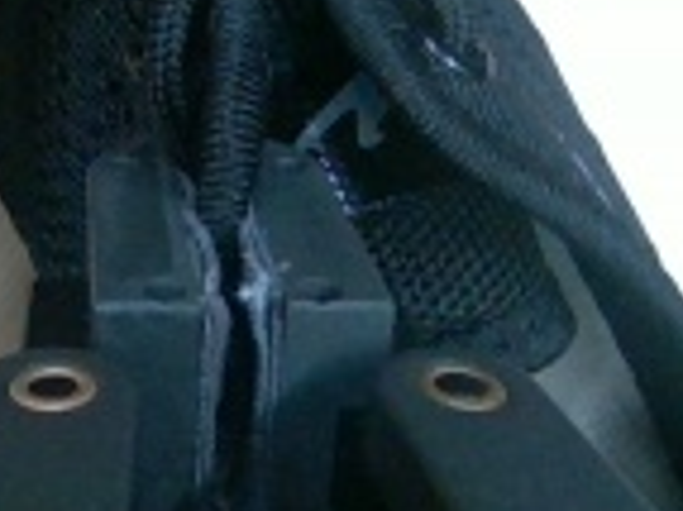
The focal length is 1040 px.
Operator: Give me the depth of point (360, 475).
(A) 8.2 cm
(B) 16.3 cm
Robot: A
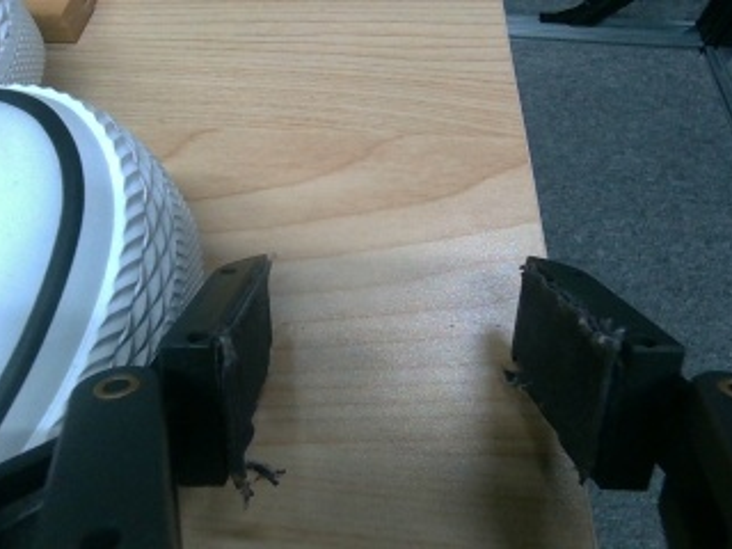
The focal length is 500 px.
Operator: Give me the depth of point (53, 142).
(A) 7.8 cm
(B) 3.8 cm
Robot: A
